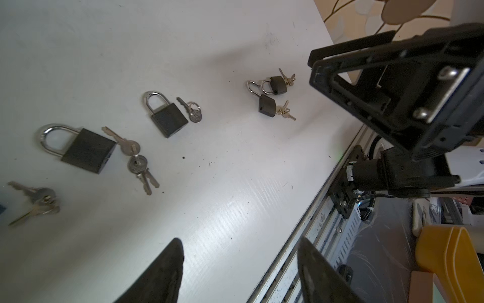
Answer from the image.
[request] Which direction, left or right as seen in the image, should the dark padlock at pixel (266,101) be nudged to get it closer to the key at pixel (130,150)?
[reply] left
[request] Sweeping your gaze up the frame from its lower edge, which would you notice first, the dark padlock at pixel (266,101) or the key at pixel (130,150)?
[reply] the key
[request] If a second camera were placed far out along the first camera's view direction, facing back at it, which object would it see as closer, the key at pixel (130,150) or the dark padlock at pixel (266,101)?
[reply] the dark padlock
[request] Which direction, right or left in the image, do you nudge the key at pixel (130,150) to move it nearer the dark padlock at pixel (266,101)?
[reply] right
